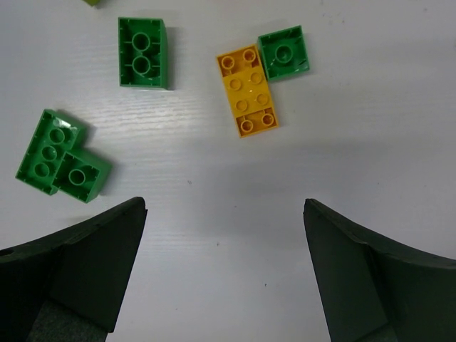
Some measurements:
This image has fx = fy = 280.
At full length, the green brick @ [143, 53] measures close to 47 millimeters.
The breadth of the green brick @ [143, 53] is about 34 millimeters.
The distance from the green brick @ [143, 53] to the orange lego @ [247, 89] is 80 millimeters.
